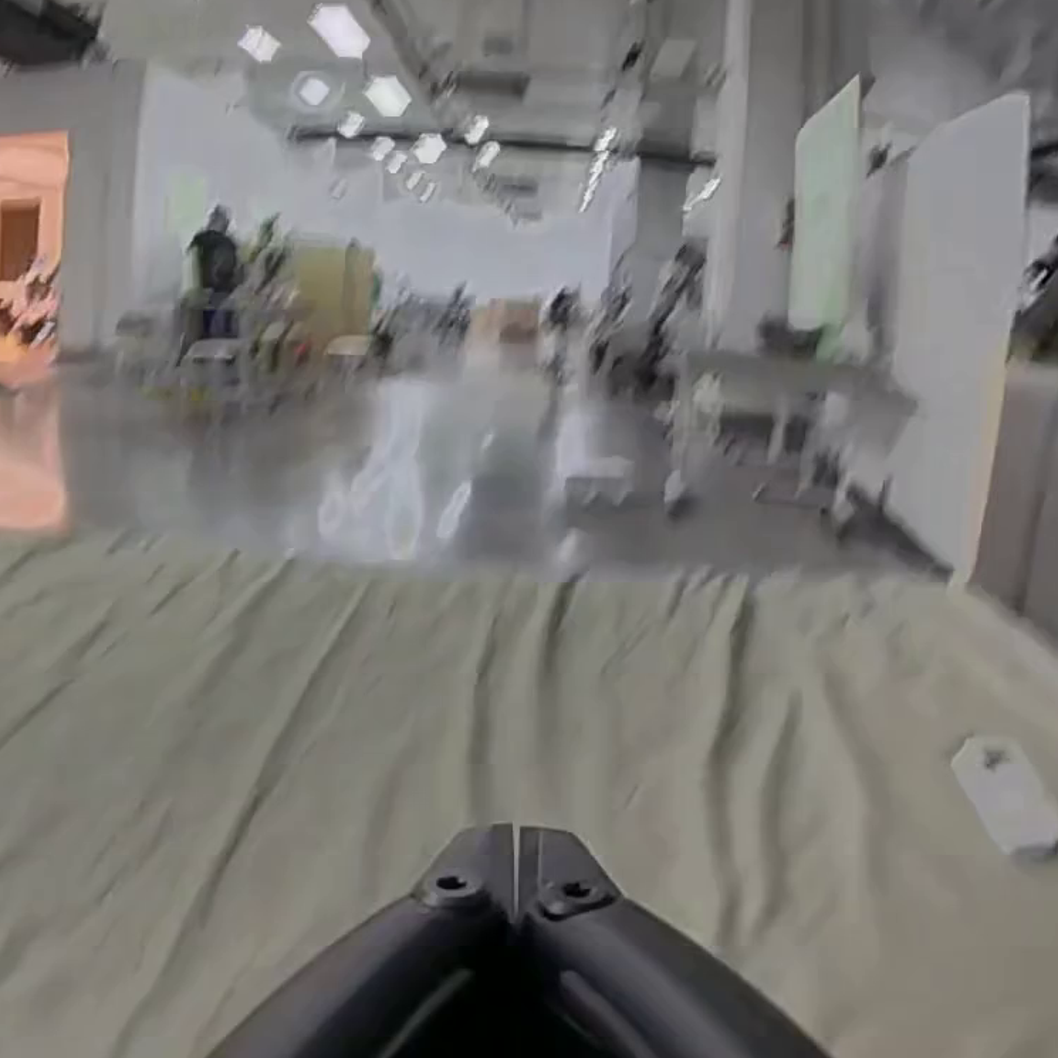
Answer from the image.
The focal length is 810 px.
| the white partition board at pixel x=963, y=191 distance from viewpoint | 2670 mm |
